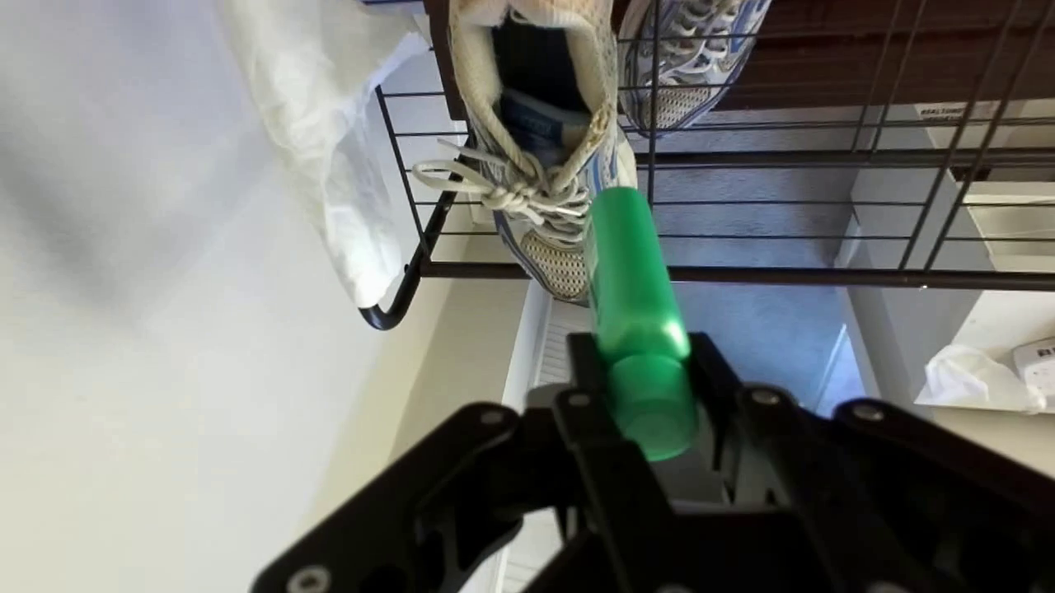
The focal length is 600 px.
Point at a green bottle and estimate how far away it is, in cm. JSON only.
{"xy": [635, 273], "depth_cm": 17.1}
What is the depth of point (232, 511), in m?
0.770
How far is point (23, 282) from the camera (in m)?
0.496
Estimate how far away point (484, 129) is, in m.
0.326
